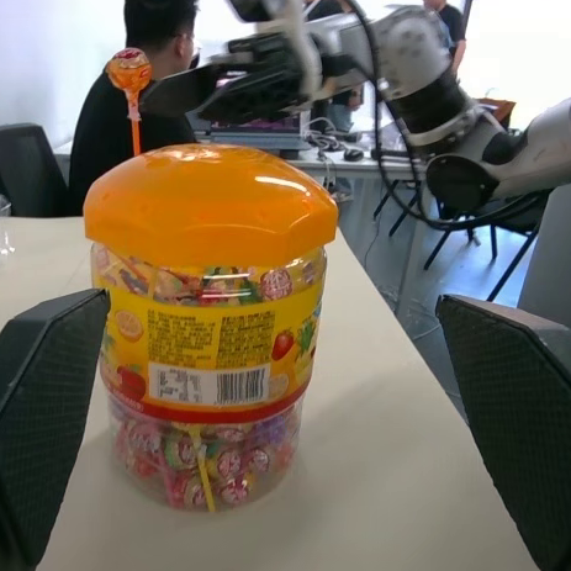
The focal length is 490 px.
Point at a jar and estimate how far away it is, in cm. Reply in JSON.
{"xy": [209, 234], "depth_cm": 21.9}
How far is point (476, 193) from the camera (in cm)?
41.0
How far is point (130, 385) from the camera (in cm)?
26.2
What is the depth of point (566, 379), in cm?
6.4
